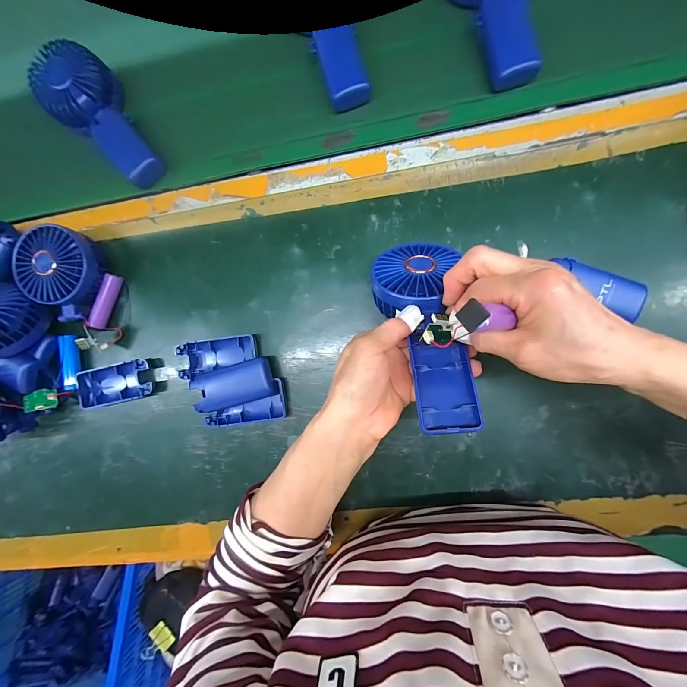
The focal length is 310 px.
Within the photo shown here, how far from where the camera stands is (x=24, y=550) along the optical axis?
0.39 meters

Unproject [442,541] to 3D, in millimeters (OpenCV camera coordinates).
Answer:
(73, 146, 224)

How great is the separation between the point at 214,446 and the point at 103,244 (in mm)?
279

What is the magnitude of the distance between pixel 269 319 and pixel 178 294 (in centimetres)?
12.1

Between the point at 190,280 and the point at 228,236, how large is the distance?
7.1cm

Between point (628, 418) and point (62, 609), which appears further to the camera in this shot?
point (62, 609)

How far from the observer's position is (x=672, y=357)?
0.17 m

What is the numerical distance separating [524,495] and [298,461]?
0.784ft

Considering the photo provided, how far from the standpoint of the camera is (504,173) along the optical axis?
0.32 m

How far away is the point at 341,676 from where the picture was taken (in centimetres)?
16.7

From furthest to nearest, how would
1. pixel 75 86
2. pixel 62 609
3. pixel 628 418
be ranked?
pixel 62 609 > pixel 75 86 > pixel 628 418

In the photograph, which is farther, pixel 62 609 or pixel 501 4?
pixel 62 609

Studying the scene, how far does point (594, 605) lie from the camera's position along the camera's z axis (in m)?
0.18

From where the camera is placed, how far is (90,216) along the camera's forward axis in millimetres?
384

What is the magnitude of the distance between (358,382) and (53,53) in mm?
515

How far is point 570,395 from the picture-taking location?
12.06 inches

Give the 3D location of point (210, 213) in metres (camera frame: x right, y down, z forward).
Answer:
(-0.155, -0.152, 0.356)

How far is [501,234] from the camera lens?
32.0 cm

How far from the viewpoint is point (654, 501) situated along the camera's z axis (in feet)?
0.98

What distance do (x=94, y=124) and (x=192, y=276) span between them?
0.690 feet

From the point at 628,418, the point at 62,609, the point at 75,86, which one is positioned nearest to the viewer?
the point at 628,418

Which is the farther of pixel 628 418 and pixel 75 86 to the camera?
pixel 75 86

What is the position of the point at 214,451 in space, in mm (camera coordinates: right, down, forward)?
(-150, 125, 354)
